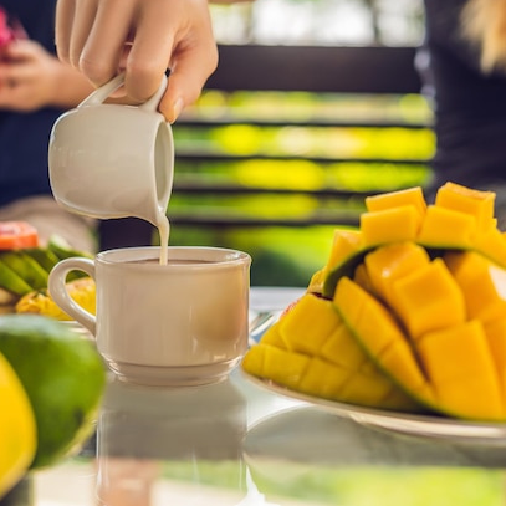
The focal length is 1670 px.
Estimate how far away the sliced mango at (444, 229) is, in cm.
75.9
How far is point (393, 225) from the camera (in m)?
0.766
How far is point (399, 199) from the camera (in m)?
0.789
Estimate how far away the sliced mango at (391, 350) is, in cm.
73.8
